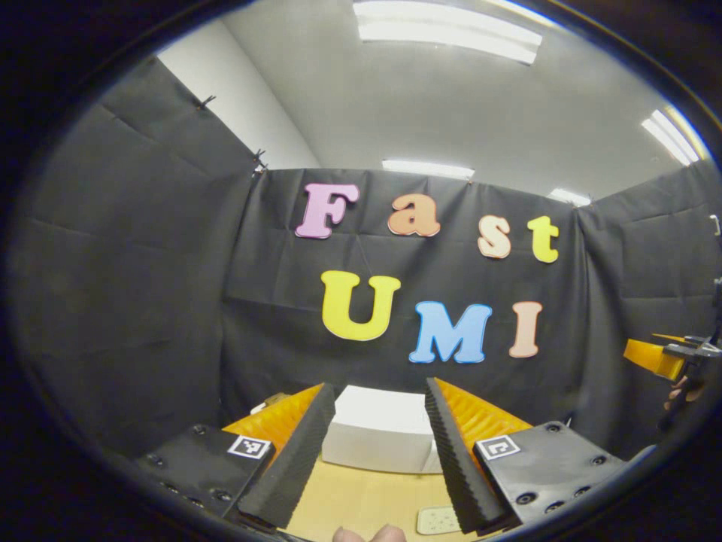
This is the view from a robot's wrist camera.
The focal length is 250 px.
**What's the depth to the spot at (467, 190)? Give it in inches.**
43.3 inches.

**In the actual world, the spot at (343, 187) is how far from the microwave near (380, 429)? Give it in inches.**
46.0 inches.

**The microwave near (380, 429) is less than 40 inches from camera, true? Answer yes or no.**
Yes.

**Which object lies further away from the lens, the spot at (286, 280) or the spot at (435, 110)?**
The spot at (435, 110).

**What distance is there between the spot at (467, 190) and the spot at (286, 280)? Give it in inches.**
41.2 inches.

